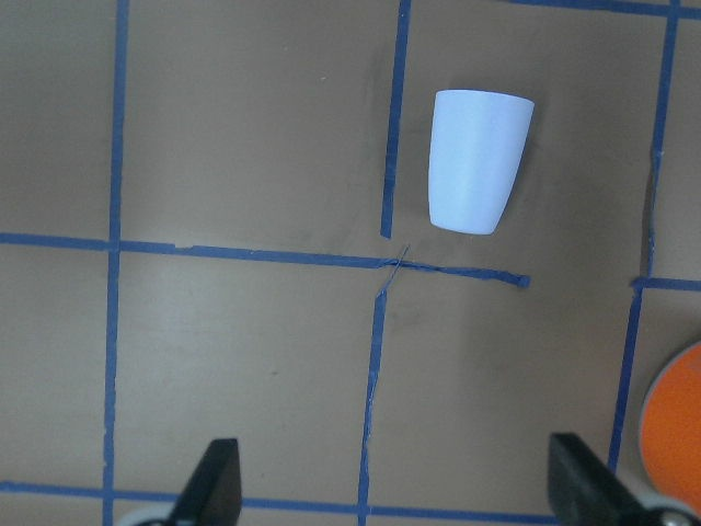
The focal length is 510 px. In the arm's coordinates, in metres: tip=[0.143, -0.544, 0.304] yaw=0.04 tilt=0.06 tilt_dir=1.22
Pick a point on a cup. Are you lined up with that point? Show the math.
Cup: pixel (481, 161)
Where the gripper would land: (361, 312)
Gap right in the picture ≈ 0.095 m
Gap up in the picture ≈ 0.125 m
Picture right, in the arm's axes = (cos(yaw), sin(yaw)) = (cos(0.04), sin(0.04)) = (0.999, 0.040)
Picture up, in the arm's axes = (-sin(yaw), cos(yaw)) = (-0.040, 0.999)
Move = gap right × picture right + gap up × picture up = 0.095 × (0.999, 0.040) + 0.125 × (-0.040, 0.999) = (0.090, 0.129) m
New position = tip + move = (0.143, -0.544) + (0.090, 0.129) = (0.233, -0.415) m
Length of the move = √(0.090² + 0.129²) = 0.157 m
Lined up (within 0.02 m)? 0.157 ≥ 0.02, so no
